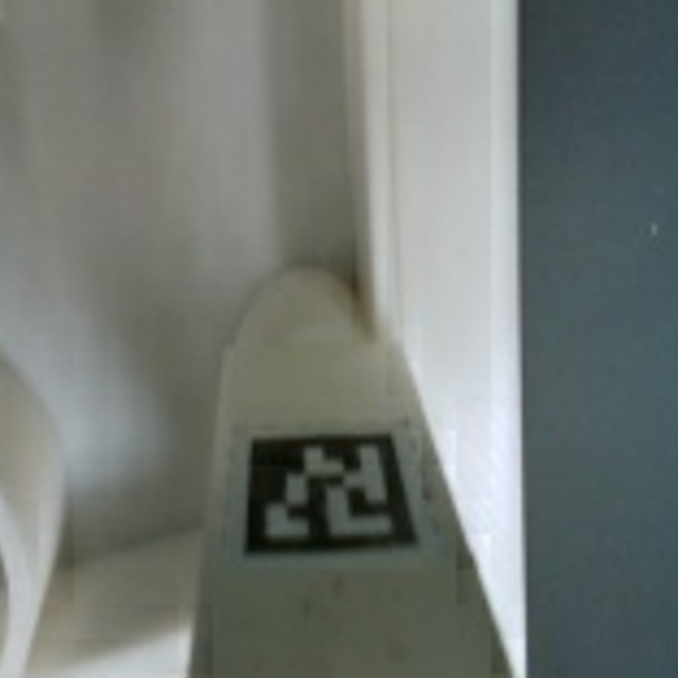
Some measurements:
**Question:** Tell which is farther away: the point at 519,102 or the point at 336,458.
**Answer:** point at 519,102

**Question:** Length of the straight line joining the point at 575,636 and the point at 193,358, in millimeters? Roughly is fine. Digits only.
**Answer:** 99

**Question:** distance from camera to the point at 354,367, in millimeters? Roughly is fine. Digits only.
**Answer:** 109

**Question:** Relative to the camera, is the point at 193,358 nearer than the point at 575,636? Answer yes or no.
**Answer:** yes

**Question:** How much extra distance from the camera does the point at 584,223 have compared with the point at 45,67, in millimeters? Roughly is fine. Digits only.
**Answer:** 22

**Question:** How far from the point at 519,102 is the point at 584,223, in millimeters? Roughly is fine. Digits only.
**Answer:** 22

